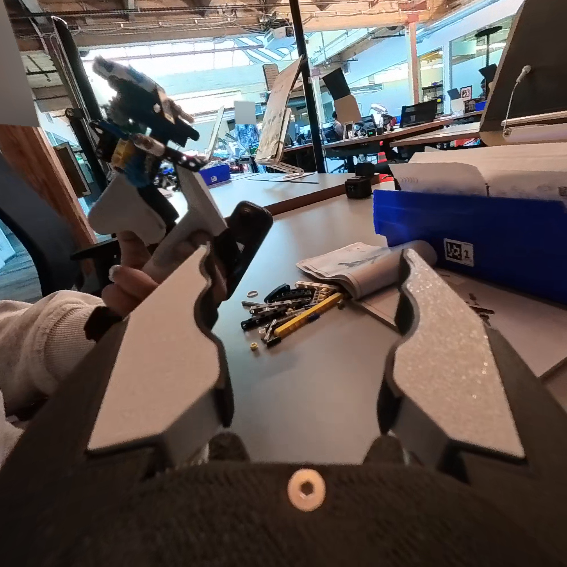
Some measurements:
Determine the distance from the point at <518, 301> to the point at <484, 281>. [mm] 56 millimetres
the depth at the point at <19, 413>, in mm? 313 millimetres
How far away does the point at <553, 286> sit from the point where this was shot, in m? 0.282 metres
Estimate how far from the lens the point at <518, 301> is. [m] 0.296 metres
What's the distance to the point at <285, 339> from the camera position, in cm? 34.5 centimetres
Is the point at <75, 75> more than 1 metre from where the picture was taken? nope
